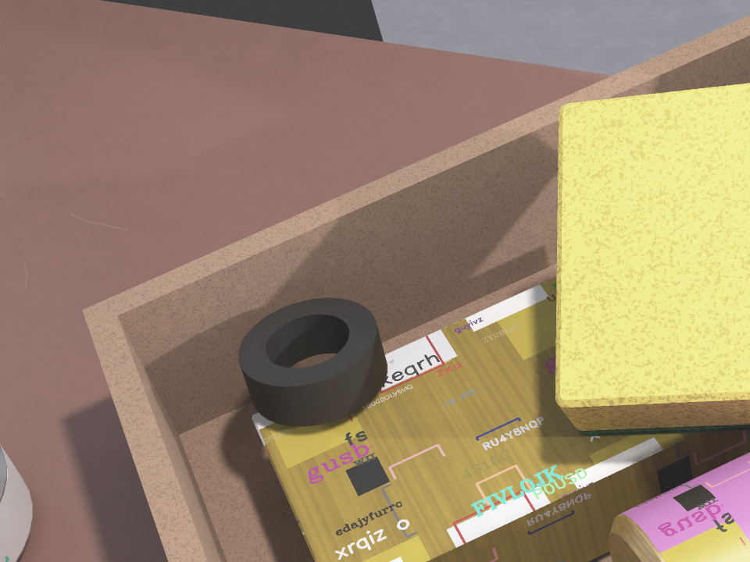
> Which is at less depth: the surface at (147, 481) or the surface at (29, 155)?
surface at (147, 481)
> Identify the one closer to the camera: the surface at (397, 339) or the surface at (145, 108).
surface at (397, 339)
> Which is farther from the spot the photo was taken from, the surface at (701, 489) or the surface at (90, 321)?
surface at (90, 321)
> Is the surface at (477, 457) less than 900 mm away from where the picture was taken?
Yes.
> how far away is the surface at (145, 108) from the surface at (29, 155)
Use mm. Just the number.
66
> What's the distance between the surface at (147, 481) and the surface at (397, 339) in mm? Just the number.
155
